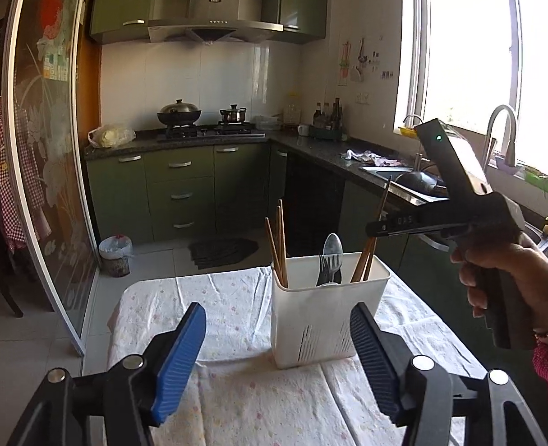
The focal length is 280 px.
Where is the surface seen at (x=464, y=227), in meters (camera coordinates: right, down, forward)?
(0.148, 0.001, 0.180)

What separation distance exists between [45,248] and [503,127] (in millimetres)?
2135

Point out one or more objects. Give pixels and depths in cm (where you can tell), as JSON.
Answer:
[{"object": "wok", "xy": [179, 115], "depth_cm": 174.2}, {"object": "sink faucet", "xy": [512, 146]}, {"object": "white caddy", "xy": [327, 312], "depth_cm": 31.6}, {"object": "table", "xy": [280, 431], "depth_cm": 27.0}, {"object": "range hood", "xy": [214, 27], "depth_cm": 154.4}, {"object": "glass sliding door", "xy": [50, 160]}]

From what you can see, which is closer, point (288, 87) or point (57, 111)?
point (57, 111)

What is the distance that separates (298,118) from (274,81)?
0.411 m

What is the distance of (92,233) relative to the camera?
1.583 m

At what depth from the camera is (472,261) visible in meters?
0.178

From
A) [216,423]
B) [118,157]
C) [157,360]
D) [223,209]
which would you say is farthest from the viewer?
[223,209]

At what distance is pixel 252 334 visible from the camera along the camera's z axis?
1.385 ft

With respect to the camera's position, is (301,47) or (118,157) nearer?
(118,157)

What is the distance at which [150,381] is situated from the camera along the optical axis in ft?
0.240

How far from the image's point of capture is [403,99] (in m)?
1.454

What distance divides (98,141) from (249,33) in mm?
1314

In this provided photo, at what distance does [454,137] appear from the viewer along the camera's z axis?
21.1 centimetres

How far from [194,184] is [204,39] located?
1.132 metres

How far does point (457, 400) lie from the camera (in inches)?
2.30

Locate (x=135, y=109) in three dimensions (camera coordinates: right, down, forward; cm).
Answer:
(-111.3, -92.7, 190.5)

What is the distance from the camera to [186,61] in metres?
1.900
